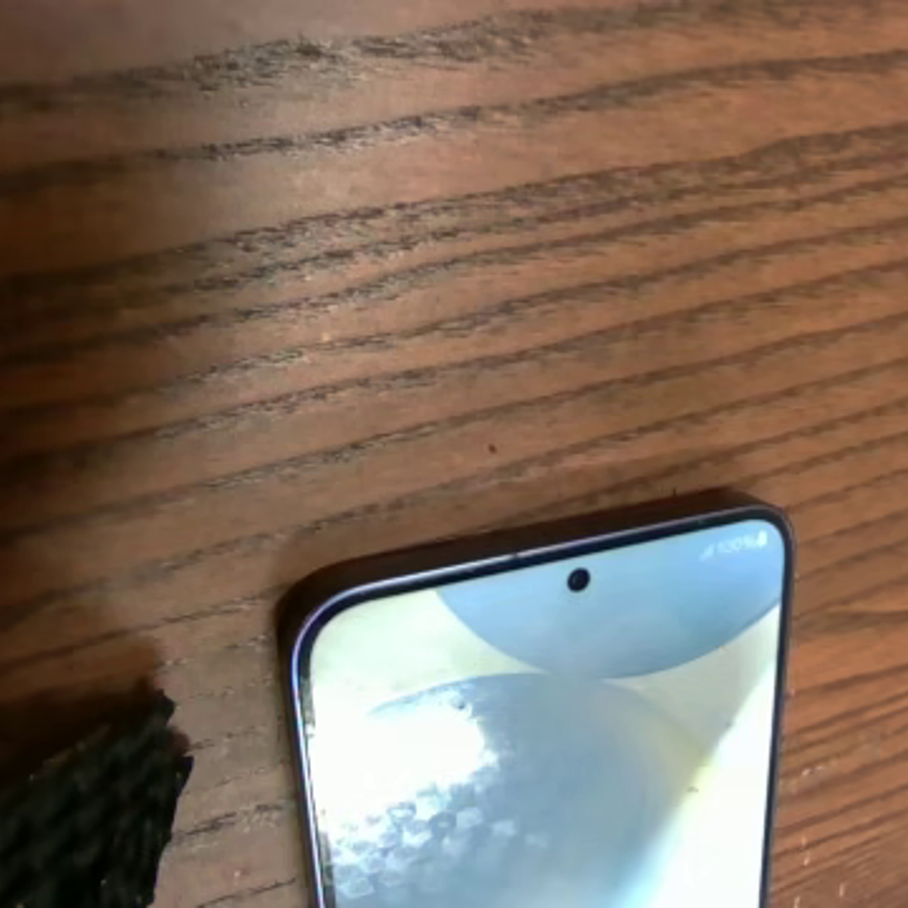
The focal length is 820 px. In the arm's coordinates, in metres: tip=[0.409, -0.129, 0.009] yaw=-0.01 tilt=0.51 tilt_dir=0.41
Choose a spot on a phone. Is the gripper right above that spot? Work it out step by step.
Phone: at (533, 669)
Spot straight below the gripper: (493, 675)
Error right in the picture ~ 0.006 m
Error up in the picture ~ 0.000 m
Picture right, in the arm's axes = (cos(yaw), sin(yaw)) = (cos(-0.01), sin(-0.01)) = (1.000, -0.010)
Picture up, in the arm's axes = (-sin(yaw), cos(yaw)) = (0.010, 1.000)
Move = error right * picture right + error up * picture up = 0.006 * (1.000, -0.010) + 0.000 * (0.010, 1.000) = (0.006, 0.000) m
New position = tip + move = (0.409, -0.129) + (0.006, 0.000) = (0.415, -0.129) m
Distance to move = sqrt(0.006**2 + 0.000**2) = 0.006 m
Lined up (within 0.02 m)? 0.006 < 0.02, so yes
